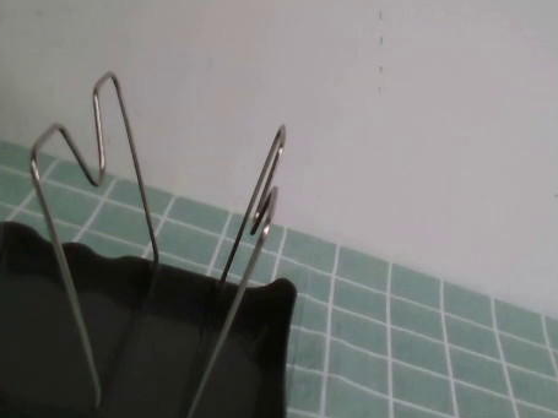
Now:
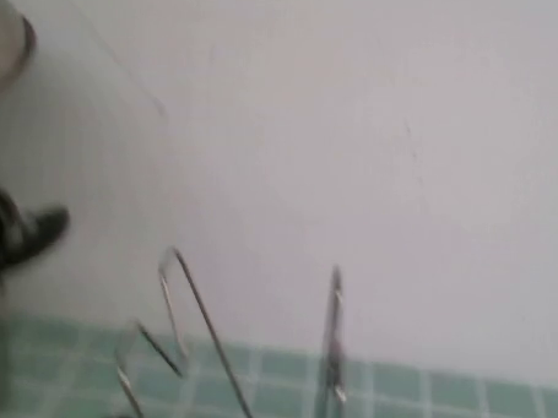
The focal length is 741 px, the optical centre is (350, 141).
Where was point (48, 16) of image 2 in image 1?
out of view
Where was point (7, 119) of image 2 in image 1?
out of view
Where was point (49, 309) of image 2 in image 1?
out of view
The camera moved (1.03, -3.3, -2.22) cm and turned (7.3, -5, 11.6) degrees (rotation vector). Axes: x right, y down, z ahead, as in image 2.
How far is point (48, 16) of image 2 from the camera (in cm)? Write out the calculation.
Match in image 1: out of view, so can't triangulate
Depth by eye ≈ 50.2 cm
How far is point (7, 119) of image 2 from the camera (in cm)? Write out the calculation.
Match in image 1: out of view, so can't triangulate
Depth by eye ≈ 53.4 cm
